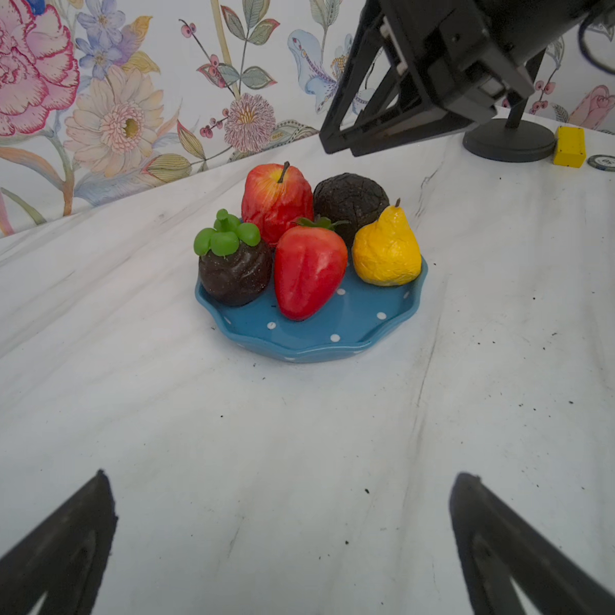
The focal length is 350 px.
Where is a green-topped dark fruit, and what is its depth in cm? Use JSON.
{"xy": [234, 254], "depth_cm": 25.4}
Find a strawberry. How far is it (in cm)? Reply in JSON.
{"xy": [310, 257], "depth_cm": 25.2}
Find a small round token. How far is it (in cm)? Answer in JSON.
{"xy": [607, 163], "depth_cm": 42.3}
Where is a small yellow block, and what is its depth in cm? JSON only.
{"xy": [570, 152], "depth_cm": 42.5}
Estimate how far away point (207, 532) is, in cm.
18.6
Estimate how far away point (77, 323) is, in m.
0.303
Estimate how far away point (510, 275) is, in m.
0.305
